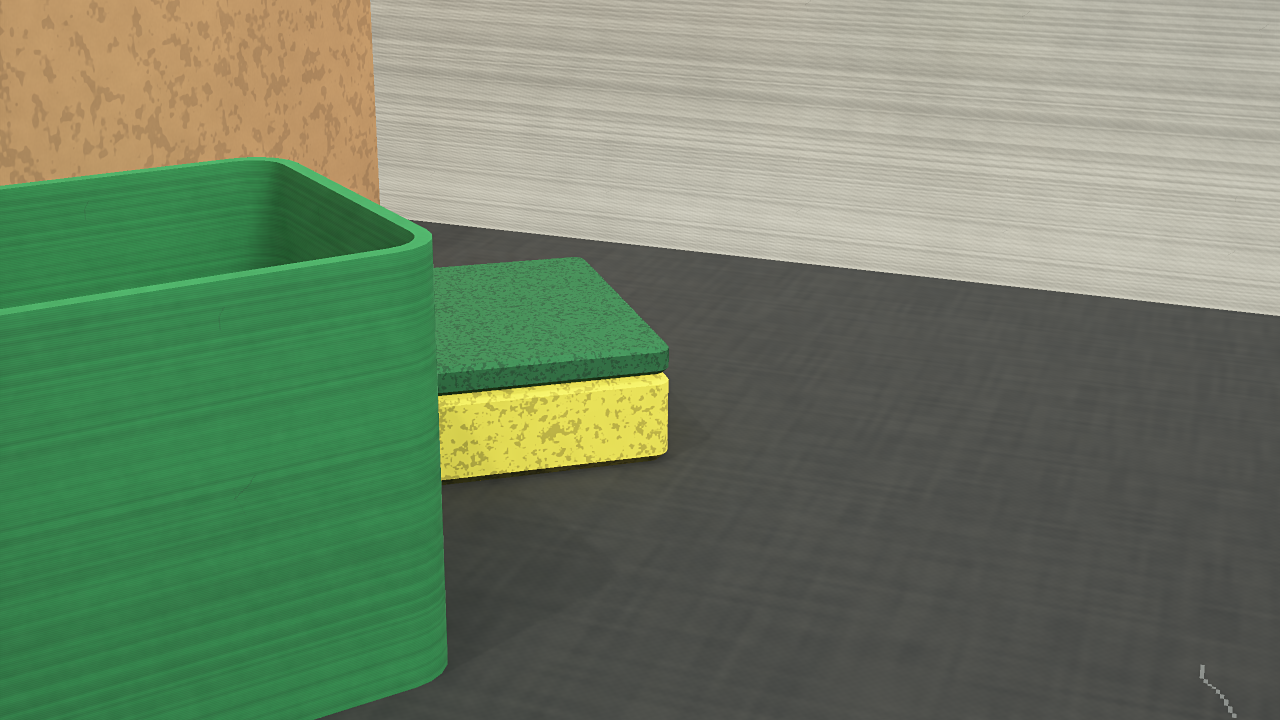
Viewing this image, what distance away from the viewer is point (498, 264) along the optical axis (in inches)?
14.80

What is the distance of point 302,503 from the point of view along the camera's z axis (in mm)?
228

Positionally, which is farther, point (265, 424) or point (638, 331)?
point (638, 331)

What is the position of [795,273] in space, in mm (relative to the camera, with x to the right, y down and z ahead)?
(45, -25, 459)

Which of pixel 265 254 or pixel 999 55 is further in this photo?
pixel 999 55

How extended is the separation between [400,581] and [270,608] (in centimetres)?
2.0

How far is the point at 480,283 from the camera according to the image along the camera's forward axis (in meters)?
0.36

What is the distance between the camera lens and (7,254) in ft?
0.85

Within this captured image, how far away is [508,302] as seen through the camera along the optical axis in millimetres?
349

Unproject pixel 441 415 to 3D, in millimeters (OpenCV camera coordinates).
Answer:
(-39, 11, 313)

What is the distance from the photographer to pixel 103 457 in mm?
210

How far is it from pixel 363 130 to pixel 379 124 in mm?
217

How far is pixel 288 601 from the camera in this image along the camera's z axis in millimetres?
232

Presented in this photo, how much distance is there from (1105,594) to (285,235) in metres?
0.16

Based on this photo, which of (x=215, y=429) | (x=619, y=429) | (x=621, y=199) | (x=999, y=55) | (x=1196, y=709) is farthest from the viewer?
(x=621, y=199)

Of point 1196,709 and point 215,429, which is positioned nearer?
point 215,429

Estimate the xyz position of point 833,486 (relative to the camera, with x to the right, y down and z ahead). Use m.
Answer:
(0.039, 0.025, 0.321)

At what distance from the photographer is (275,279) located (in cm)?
21.6

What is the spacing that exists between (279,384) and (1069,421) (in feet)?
0.65

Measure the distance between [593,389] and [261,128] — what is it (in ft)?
0.44

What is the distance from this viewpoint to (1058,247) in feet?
1.93

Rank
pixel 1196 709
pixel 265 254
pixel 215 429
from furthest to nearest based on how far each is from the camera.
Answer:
pixel 265 254
pixel 1196 709
pixel 215 429

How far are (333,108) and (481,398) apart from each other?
15.4 centimetres
